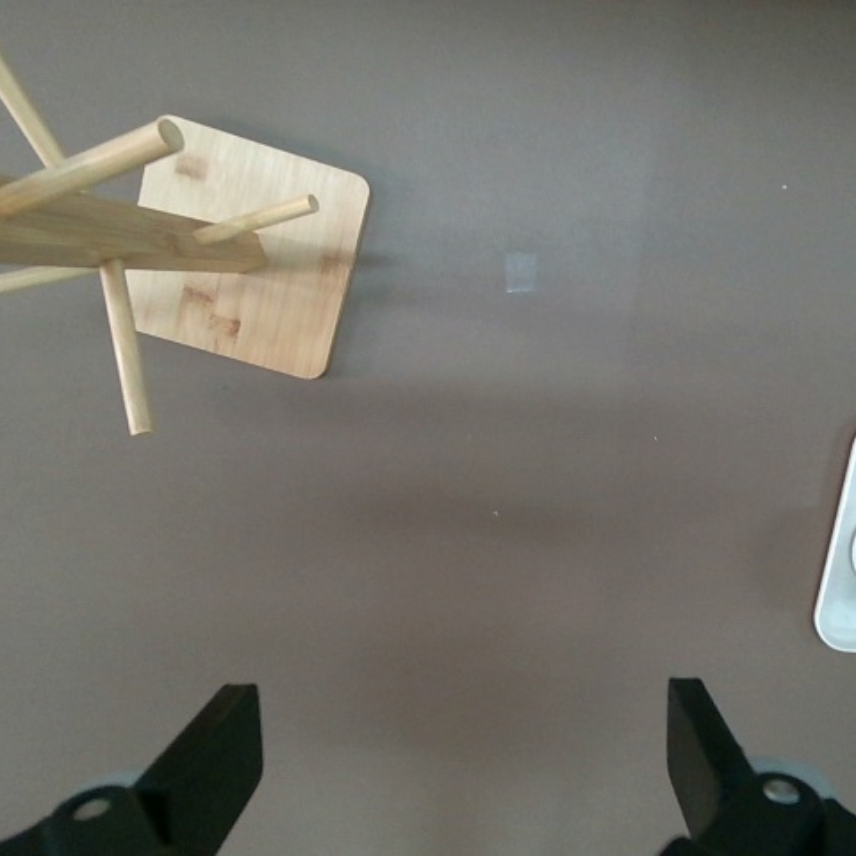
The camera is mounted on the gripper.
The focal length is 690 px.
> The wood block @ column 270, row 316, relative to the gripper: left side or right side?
Left.
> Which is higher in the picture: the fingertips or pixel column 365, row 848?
The fingertips.
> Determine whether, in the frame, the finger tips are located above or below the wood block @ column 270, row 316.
Below.
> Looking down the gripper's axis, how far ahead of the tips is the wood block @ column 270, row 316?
38.2 centimeters.
